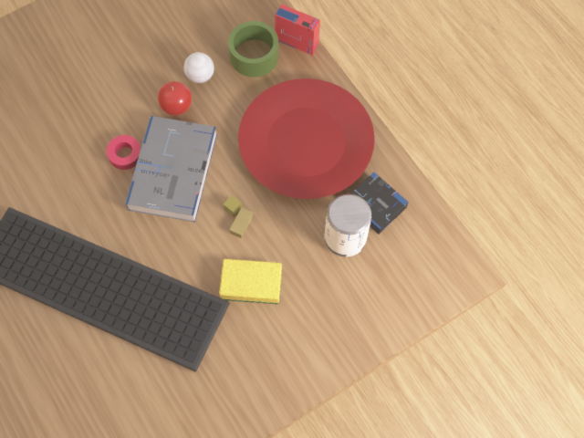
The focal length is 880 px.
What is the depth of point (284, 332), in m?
1.491
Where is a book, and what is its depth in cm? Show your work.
Pixel: (172, 169)
Edges: (159, 215), (183, 121)
Apparent size = sqrt((183 - 159)**2 + (215 - 121)**2) = 97 px
Physical size ~ 18.3 cm
Distance from the camera = focal length * physical size / apparent size = 880 * 18.3 / 97 = 166.0 cm
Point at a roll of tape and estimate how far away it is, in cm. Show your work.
Pixel: (253, 34)
Edges: (253, 21), (253, 77)
Apparent size = 77 - 21 = 56 px
Physical size ~ 10.6 cm
Distance from the camera = focal length * physical size / apparent size = 880 * 10.6 / 56 = 166.6 cm
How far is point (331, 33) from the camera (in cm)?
251.0
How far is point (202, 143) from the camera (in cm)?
160.0
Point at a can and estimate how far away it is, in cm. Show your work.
Pixel: (347, 224)
Edges: (326, 223), (369, 227)
Apparent size = sqrt((369 - 326)**2 + (227 - 223)**2) = 43 px
Physical size ~ 7.1 cm
Distance from the camera = focal length * physical size / apparent size = 880 * 7.1 / 43 = 145.3 cm
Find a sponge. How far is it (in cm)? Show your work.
Pixel: (250, 281)
Edges: (221, 279), (280, 283)
Apparent size = sqrt((280 - 221)**2 + (283 - 279)**2) = 59 px
Physical size ~ 10.1 cm
Distance from the camera = focal length * physical size / apparent size = 880 * 10.1 / 59 = 150.6 cm
